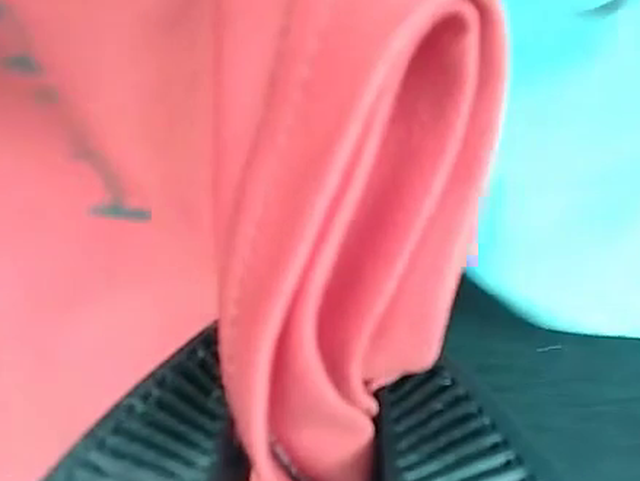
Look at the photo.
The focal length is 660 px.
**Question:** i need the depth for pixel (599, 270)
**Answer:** 16.6 centimeters.

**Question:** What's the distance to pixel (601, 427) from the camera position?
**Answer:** 19.8 centimeters.

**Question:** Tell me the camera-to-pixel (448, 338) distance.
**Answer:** 19.2 centimeters.

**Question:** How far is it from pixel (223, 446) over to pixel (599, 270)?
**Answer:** 11.2 centimeters.

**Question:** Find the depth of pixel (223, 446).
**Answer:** 9.4 centimeters.

